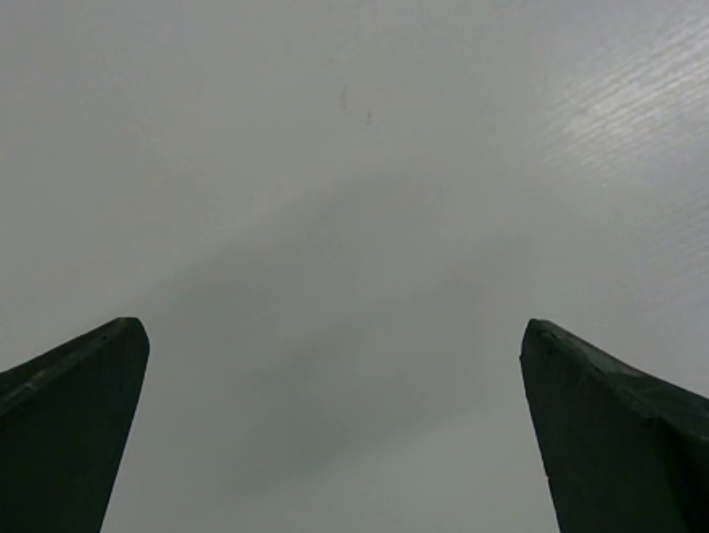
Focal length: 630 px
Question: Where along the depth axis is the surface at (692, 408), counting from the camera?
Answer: 3.5in

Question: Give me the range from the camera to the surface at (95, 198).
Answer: 14.0in

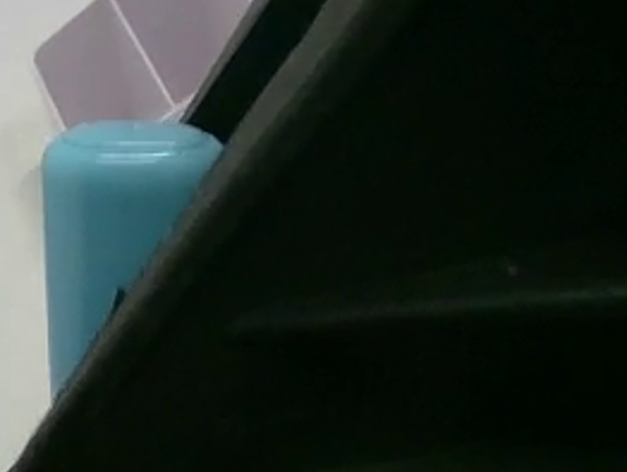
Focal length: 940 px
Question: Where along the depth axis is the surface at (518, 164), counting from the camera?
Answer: 3.7in

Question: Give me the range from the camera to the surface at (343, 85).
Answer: 3.5in

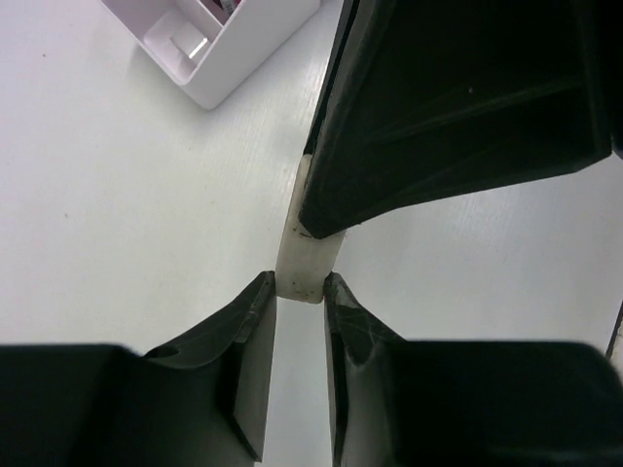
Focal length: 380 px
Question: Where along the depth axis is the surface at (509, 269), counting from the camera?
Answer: 13.5in

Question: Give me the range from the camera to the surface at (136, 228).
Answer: 13.4in

